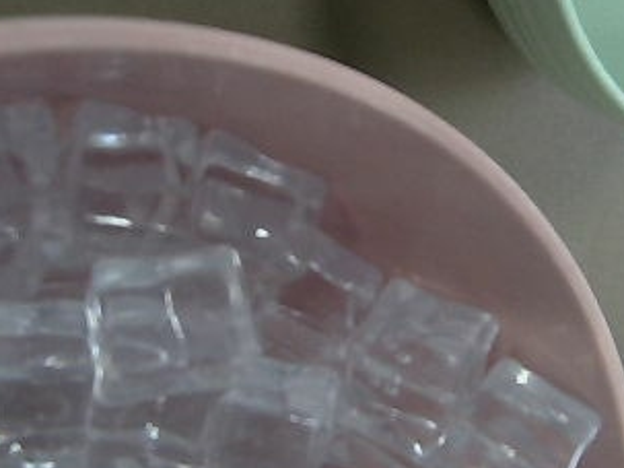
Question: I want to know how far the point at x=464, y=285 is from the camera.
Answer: 0.172m

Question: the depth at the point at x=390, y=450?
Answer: 0.176m

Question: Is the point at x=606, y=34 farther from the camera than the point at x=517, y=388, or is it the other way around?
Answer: The point at x=606, y=34

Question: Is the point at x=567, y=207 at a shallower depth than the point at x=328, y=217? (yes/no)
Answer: No

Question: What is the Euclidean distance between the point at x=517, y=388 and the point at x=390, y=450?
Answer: 0.026m

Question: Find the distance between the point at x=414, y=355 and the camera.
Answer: 0.175m

